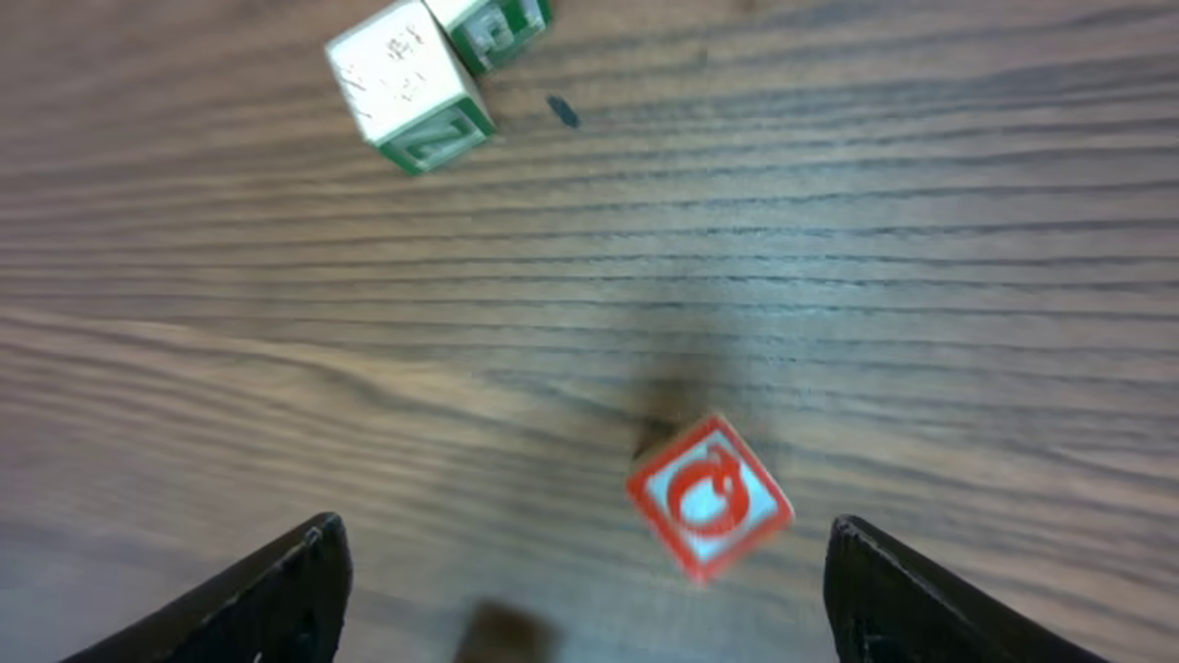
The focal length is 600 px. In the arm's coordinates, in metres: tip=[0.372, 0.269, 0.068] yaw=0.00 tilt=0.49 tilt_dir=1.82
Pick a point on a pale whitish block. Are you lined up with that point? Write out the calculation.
Pale whitish block: pixel (411, 93)
Going straight down, the gripper lands at: (621, 462)
Error right in the picture ≈ -0.054 m
Error up in the picture ≈ 0.101 m
Picture right, in the arm's axes = (cos(yaw), sin(yaw)) = (cos(0.00), sin(0.00)) = (1.000, 0.000)
Picture up, in the arm's axes = (-sin(yaw), cos(yaw)) = (0.000, 1.000)
Move = error right × picture right + error up × picture up = -0.054 × (1.000, 0.000) + 0.101 × (0.000, 1.000) = (-0.054, 0.101) m
Target = tip + move = (0.372, 0.269) + (-0.054, 0.101) = (0.318, 0.370) m
Length of the move = √((-0.054)² + 0.101²) = 0.115 m
Lined up (within 0.02 m)? 0.115 ≥ 0.02, so no
